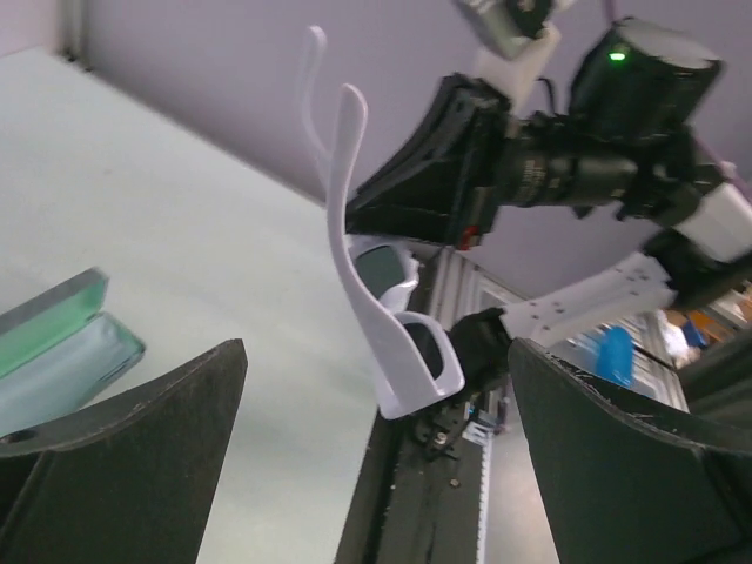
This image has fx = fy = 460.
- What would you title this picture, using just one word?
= Robotics
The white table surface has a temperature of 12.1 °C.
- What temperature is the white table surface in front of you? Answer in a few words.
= 12.1 °C
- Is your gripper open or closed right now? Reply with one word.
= Open
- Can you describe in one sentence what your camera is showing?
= Between two dark gripper fingers, a pair of white-framed glasses is near another robot arm, beside a white table with a green and pale box-like object on it.
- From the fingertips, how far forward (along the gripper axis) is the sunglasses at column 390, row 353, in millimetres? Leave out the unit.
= 28
